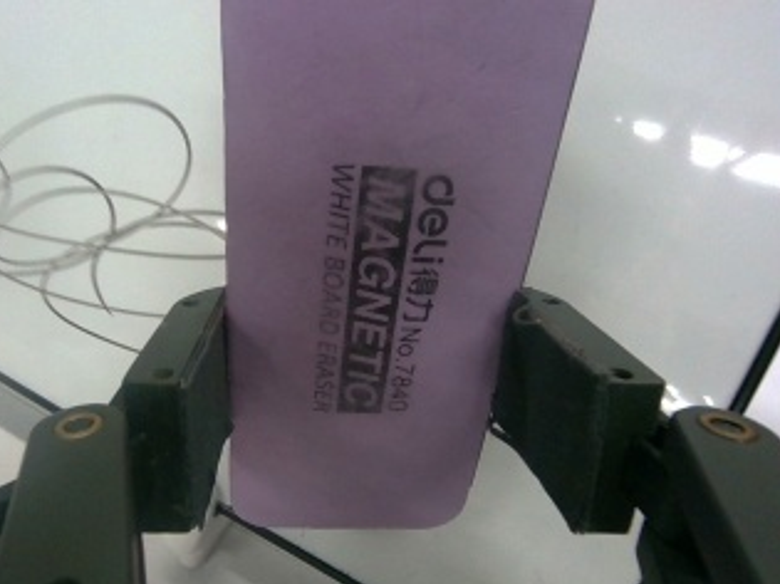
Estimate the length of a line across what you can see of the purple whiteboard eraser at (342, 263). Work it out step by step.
Physical span ~ 4.8 cm
Endpoints: (229, 263), (526, 263)
Apparent span = 526 - 229 = 297 px
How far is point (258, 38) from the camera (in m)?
0.077
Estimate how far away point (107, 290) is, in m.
0.171
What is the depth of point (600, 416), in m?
0.068
